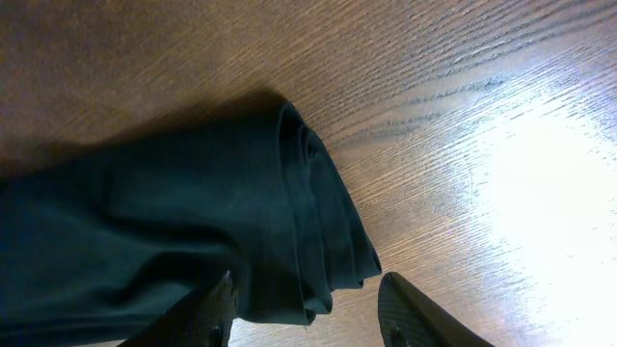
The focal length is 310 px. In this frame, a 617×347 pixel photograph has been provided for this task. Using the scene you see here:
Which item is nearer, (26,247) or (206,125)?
(206,125)

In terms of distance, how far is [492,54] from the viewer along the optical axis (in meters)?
0.16

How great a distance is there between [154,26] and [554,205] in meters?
0.25

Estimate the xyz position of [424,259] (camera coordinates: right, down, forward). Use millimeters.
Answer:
(83, 61, 217)

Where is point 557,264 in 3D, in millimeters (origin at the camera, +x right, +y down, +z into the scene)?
(174, 63, 213)

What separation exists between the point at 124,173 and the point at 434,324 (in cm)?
17.6

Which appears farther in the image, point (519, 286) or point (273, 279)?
point (519, 286)

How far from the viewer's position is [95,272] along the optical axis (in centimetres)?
20.8

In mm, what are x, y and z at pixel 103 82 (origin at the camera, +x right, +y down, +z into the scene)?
(-113, -50, 173)

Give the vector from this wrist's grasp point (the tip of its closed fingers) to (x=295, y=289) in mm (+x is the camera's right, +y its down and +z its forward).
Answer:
(-6, 40, 105)

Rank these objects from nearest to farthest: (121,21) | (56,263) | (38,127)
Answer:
(121,21)
(38,127)
(56,263)

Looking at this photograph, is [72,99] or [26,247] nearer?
[72,99]

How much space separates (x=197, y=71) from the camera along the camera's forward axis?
0.17m

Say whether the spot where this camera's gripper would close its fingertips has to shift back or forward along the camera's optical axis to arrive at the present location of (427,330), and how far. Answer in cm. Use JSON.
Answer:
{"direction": "back", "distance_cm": 3.2}

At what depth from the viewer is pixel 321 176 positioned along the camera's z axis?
0.586 ft

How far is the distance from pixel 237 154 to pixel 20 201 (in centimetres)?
14.6

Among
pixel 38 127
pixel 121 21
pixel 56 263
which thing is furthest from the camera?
pixel 56 263

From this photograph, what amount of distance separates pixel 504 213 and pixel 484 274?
51 millimetres

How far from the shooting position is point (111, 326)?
0.24 m

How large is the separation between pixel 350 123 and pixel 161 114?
0.11 meters

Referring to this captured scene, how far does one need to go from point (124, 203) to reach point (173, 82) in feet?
0.25

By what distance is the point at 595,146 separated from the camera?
176 mm

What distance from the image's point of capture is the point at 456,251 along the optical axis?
0.697 ft

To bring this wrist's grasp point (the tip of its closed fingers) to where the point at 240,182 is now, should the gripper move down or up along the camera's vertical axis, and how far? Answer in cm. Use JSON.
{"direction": "up", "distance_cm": 2.9}

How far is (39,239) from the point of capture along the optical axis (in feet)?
0.66

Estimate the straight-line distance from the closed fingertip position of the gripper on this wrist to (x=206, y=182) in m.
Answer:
0.10

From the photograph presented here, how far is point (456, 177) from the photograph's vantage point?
0.618 ft
